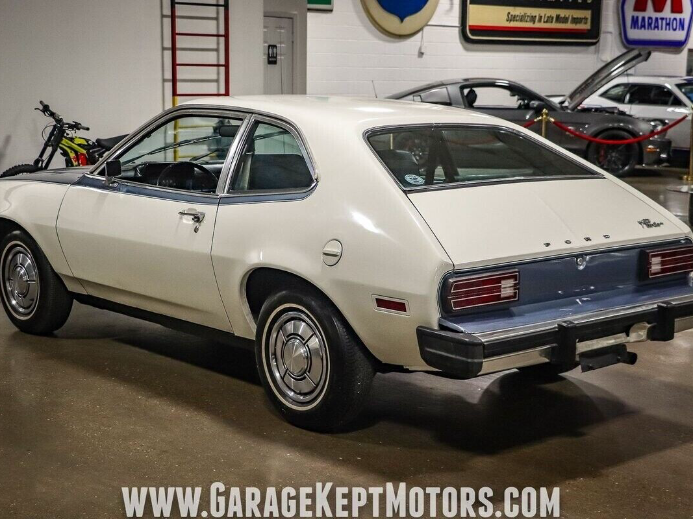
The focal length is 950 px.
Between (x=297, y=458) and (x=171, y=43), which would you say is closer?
(x=297, y=458)

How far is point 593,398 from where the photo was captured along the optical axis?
4674mm

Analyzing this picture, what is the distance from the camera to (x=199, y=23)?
12.0 m

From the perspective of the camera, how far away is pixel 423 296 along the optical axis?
3.57 metres

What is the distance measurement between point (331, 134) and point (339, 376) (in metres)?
1.06

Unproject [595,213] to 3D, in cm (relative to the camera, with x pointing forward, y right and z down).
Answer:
(419, 109, -20)

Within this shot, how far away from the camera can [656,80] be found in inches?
629

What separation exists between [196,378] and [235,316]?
0.67 metres

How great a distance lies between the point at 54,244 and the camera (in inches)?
209

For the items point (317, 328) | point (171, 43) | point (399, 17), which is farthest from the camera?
point (399, 17)

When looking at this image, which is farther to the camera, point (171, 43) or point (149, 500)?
point (171, 43)

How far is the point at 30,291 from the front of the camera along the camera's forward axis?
5608 mm

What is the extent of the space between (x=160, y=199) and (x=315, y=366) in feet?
4.24

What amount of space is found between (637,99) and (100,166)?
1286 cm

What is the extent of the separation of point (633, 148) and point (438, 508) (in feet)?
41.3

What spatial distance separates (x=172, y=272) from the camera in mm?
4597

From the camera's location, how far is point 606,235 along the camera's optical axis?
407cm

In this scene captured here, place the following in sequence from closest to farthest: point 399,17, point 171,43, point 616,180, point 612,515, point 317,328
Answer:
point 612,515 → point 317,328 → point 616,180 → point 171,43 → point 399,17

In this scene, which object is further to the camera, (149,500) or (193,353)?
(193,353)

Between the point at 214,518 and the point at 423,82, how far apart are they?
1597 cm

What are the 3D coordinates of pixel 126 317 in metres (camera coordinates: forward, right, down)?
(6.22, -1.44, 0.38)

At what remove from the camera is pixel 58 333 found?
579 centimetres

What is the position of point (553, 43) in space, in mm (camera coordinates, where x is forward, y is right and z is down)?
(20179, 4377, -4591)
